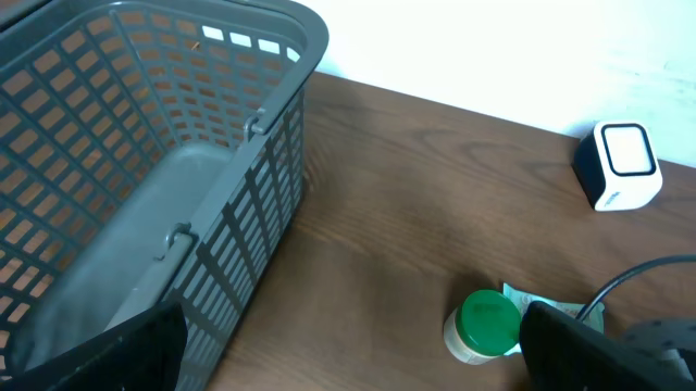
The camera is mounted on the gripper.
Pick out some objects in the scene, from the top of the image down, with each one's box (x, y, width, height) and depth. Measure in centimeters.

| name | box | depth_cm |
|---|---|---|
| gray plastic basket | [0, 0, 328, 390] | 51.7 |
| white black cube device | [573, 122, 89, 89] | 51.3 |
| green lid jar | [444, 290, 77, 75] | 37.2 |

